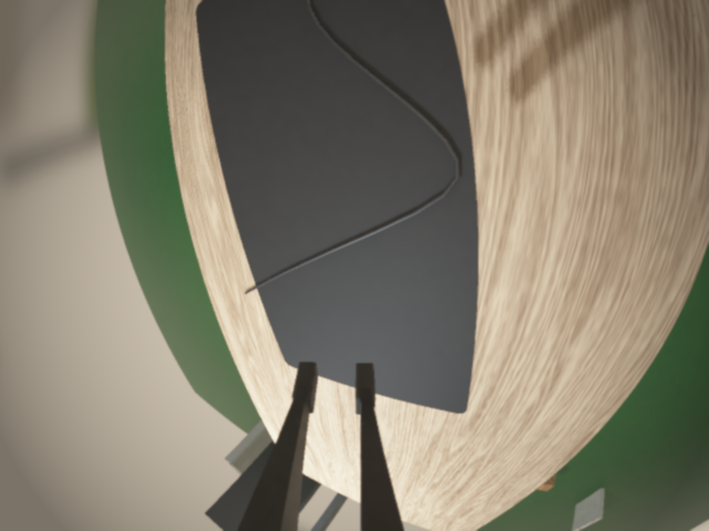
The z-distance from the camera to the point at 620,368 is 0.163 metres.
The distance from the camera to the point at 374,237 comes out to 0.237 metres.
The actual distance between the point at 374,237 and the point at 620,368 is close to 0.256 metres.
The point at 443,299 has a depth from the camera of 0.229 metres.
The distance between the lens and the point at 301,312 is 0.331 metres.
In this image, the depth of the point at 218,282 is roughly 0.411 metres.
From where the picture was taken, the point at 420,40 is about 0.148 metres away.
